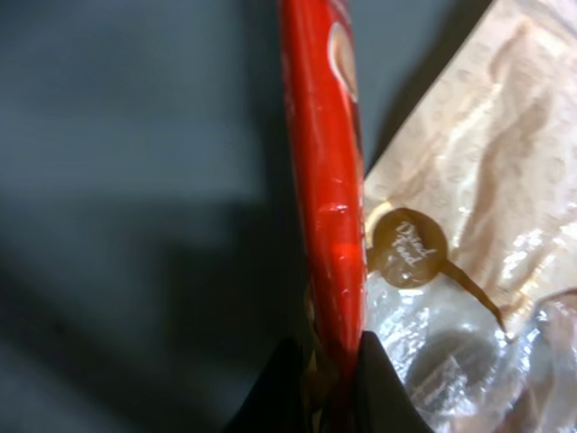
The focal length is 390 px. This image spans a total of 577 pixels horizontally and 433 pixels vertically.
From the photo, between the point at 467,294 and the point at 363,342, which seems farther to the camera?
the point at 467,294

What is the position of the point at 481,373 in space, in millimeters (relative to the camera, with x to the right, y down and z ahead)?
(63, 51, 122)

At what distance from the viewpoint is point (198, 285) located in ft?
0.340

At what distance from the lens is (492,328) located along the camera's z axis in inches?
4.83

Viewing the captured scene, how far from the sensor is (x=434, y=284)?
0.118 meters

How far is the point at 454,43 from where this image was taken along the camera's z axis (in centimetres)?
11.7

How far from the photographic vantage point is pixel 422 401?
0.382 ft

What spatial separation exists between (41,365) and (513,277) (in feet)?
0.451

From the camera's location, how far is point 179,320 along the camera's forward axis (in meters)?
0.103

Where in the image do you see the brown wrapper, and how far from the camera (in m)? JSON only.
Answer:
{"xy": [510, 242], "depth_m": 0.124}

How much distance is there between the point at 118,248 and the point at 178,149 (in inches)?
1.11

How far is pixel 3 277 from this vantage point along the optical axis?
0.302ft

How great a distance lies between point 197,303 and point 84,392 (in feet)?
0.111

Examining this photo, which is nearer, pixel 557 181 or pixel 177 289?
pixel 177 289

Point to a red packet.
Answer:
(323,205)

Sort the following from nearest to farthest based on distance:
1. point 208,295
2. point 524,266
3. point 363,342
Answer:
1. point 363,342
2. point 208,295
3. point 524,266

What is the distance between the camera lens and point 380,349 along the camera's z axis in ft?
0.267

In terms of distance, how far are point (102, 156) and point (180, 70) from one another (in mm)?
28

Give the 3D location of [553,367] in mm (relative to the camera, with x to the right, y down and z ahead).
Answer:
(96, 55, 134)
